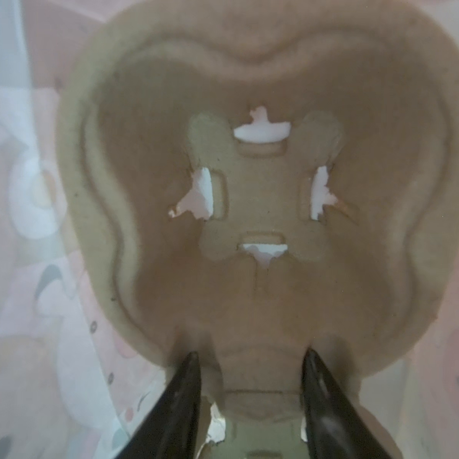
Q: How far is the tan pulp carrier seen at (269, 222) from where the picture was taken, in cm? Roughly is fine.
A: 12 centimeters
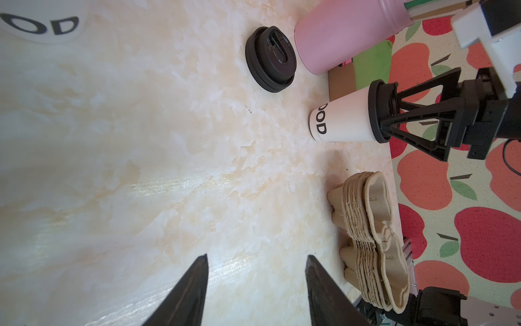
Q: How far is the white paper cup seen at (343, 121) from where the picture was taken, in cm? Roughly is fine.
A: 28 centimeters
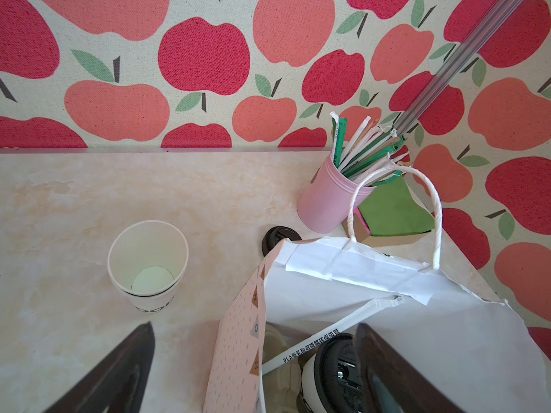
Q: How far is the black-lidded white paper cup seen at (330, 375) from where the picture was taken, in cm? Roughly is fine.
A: 25 centimeters
